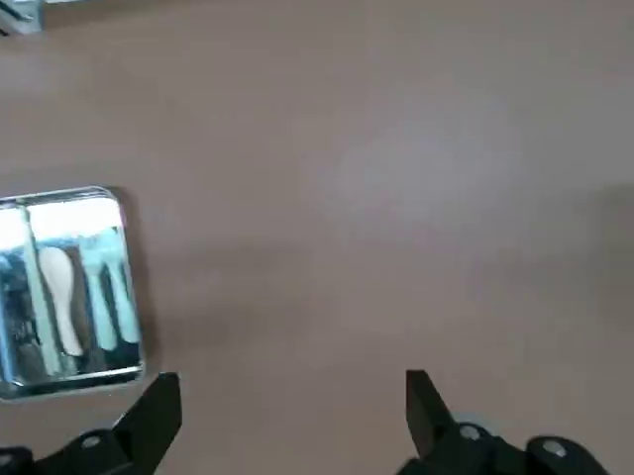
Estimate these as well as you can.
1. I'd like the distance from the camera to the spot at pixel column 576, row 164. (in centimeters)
51.9cm or so.
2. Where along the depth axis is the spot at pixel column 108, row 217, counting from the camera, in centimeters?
It's roughly 51.0cm from the lens.
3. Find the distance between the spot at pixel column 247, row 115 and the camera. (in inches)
I'd say 20.0in.
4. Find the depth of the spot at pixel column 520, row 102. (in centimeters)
The camera is 51.2cm from the spot at pixel column 520, row 102.
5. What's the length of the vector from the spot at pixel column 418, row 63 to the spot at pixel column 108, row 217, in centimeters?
Somewhere around 46.1cm.
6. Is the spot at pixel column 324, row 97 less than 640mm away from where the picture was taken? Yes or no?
Yes
